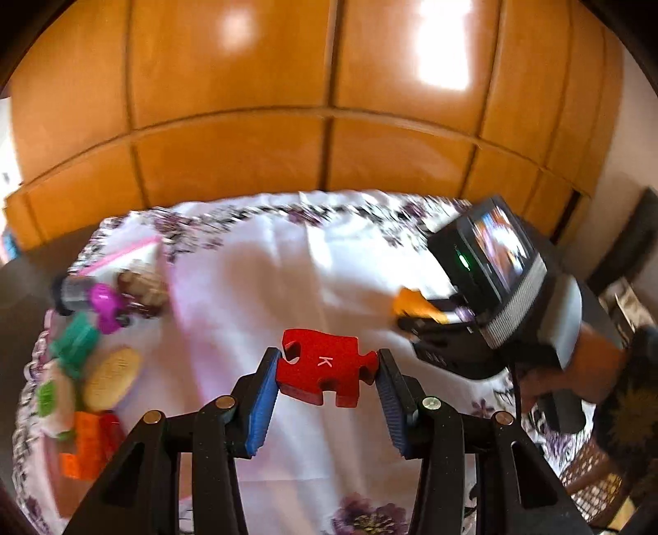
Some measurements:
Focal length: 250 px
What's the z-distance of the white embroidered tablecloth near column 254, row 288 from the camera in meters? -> ~0.272 meters
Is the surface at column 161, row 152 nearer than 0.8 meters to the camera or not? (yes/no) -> yes
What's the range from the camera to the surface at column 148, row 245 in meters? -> ~0.272 meters
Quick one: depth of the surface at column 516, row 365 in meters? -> ~0.120 meters
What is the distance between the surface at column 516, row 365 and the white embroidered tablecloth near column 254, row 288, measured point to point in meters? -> ~0.254 meters
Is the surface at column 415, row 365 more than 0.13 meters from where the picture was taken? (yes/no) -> yes
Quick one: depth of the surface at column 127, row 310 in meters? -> ~0.206 meters
